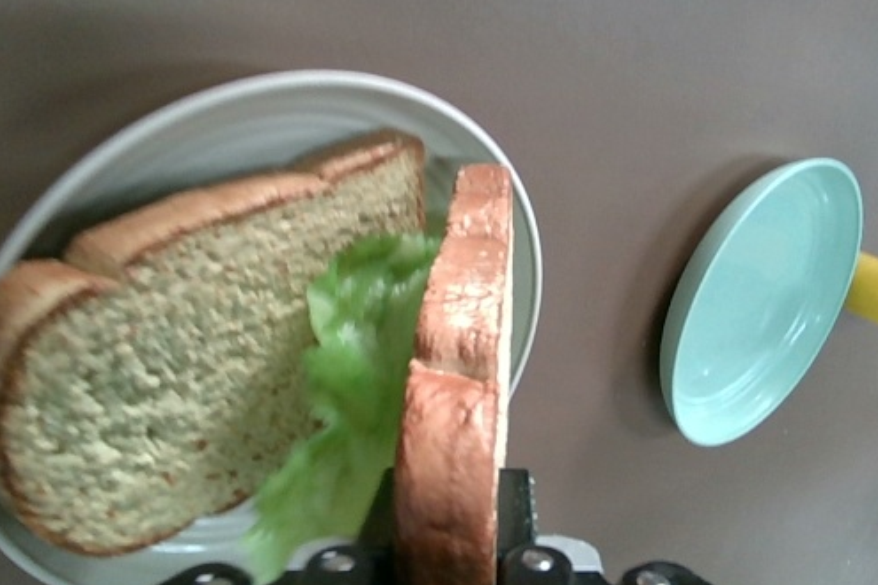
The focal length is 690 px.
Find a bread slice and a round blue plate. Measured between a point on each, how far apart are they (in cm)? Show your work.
Bread slice: at (132, 399), depth ≈ 18.9 cm
Round blue plate: at (767, 277), depth ≈ 46.0 cm
Offset in the image plane ≈ 28.2 cm
Depth offset = 46.0 − 18.9 = 27.1 cm
Total distance = √(offset in the image plane² + depth offset²) = √(28.2² + 27.1²) = 39.1 cm
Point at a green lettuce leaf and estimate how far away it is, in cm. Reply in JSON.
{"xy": [364, 302], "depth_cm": 21.6}
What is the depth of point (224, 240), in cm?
19.0
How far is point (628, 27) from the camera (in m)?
0.302
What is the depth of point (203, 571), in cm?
11.1
